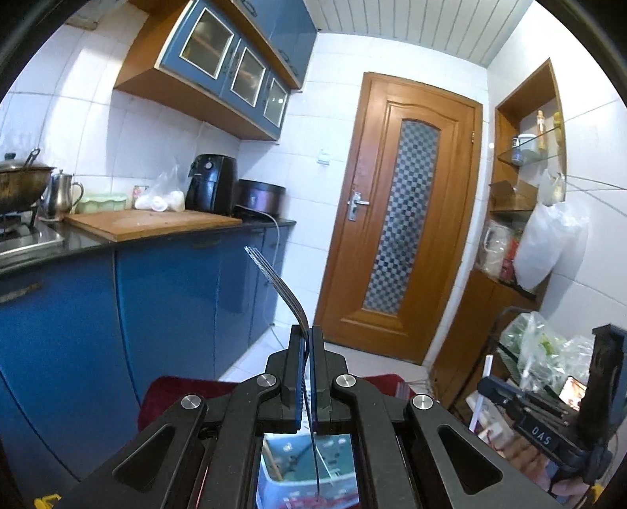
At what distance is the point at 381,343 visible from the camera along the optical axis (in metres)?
1.58

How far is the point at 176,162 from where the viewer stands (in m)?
1.08

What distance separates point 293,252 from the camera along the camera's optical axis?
65.08 inches

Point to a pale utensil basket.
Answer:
[282,484]

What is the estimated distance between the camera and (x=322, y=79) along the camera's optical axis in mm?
1414

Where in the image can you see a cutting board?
(152,223)

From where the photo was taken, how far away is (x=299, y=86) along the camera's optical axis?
1405mm

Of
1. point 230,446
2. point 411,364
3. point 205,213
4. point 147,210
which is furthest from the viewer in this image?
point 411,364

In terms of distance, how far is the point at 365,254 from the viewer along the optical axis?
1519 millimetres

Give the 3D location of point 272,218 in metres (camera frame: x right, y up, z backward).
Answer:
(-0.241, 0.215, -1.416)

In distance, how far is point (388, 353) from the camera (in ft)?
5.19

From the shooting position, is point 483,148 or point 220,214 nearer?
point 220,214

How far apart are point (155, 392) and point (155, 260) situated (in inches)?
14.17

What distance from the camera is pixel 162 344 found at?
2.063ft

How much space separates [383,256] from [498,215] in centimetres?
78.6

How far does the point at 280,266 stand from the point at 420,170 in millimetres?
1117

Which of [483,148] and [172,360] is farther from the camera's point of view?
[483,148]

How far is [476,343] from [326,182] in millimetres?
1287

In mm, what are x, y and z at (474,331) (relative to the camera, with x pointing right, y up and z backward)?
(839, -388, -1021)

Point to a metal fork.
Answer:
(274, 275)
